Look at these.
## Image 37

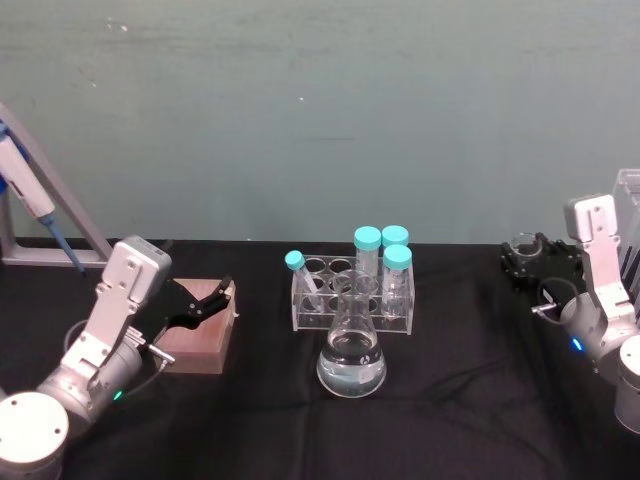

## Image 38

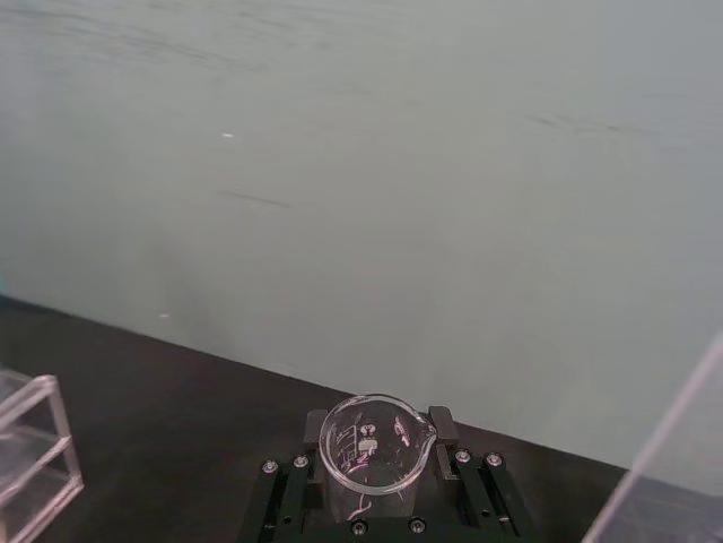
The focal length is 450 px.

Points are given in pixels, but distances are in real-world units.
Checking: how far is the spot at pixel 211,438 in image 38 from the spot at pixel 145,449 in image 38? About 36 mm.
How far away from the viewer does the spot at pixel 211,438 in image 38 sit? About 264 mm.
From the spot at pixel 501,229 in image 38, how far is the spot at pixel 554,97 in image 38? About 171 mm.
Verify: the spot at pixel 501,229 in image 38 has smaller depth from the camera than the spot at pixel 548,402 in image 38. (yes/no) Yes.
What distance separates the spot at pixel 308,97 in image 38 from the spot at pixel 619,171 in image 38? About 393 mm.
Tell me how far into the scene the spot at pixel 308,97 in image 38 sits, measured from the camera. About 579 mm.
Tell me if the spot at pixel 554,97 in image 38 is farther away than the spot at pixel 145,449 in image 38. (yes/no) Yes.
